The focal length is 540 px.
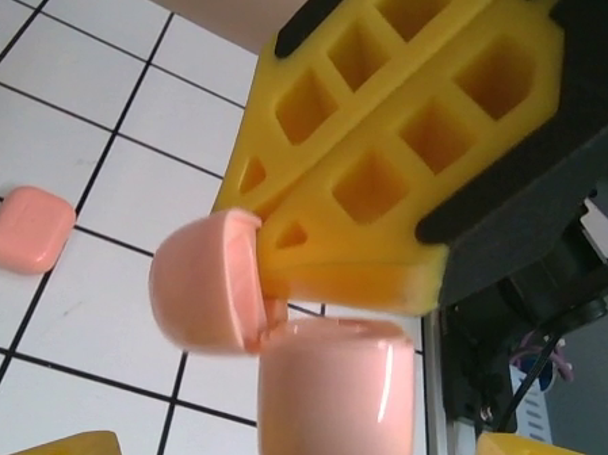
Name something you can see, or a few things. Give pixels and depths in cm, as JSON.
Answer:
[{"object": "shut coral case", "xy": [25, 226], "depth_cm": 32.9}]

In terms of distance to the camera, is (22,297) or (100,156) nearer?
(22,297)

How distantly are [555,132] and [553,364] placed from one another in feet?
1.630

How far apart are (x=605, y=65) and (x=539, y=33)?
0.034 ft

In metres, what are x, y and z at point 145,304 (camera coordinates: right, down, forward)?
(-0.108, 0.052, 0.360)

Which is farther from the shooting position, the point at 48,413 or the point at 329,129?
the point at 48,413

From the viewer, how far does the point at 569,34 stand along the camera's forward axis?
76mm

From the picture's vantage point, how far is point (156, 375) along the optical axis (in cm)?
33.5

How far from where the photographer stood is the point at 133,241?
383mm

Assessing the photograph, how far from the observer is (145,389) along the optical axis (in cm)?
32.7

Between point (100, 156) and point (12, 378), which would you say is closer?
point (12, 378)

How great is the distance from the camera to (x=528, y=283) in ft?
1.316

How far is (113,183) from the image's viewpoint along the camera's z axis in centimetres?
40.4

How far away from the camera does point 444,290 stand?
0.092 metres

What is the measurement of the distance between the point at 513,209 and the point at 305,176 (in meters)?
0.033

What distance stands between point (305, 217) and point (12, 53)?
17.14 inches

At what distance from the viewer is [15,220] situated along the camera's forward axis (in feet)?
1.075

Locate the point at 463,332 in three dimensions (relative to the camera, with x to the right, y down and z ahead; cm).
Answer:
(14.2, 9.4, 47.3)
